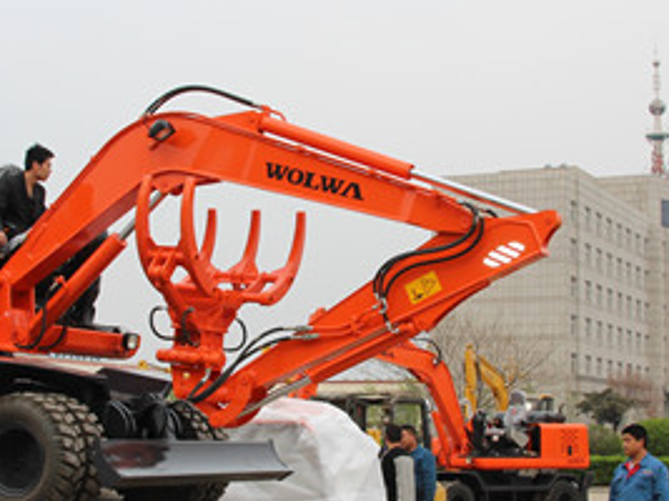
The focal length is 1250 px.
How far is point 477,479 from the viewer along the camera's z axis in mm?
20847

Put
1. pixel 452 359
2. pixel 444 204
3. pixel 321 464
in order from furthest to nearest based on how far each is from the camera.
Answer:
pixel 452 359, pixel 321 464, pixel 444 204

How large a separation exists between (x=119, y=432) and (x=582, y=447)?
1410cm

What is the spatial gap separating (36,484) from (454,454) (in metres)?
12.8

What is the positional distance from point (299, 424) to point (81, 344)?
11.2 ft

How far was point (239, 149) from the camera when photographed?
29.4ft

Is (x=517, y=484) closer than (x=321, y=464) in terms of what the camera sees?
No

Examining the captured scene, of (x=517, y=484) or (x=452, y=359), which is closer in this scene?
(x=517, y=484)

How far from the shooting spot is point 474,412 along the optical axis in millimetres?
22377

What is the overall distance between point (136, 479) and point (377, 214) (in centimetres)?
281

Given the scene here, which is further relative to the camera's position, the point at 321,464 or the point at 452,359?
the point at 452,359

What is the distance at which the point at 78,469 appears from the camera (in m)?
7.88

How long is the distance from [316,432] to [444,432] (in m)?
7.60

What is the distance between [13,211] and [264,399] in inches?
128

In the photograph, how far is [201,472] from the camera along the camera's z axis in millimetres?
8536

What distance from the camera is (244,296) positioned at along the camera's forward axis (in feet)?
31.4

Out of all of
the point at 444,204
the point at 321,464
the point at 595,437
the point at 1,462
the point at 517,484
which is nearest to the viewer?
the point at 1,462

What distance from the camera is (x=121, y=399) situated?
355 inches

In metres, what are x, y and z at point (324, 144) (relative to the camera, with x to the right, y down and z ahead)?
(-0.08, -0.77, 9.18)

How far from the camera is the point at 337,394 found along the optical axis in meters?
22.8

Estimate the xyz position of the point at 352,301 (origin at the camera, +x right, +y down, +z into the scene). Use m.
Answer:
(0.16, 0.48, 11.67)

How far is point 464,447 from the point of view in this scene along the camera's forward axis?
19850 millimetres

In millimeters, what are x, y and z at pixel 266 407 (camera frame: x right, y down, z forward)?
(-680, 1574, 12508)
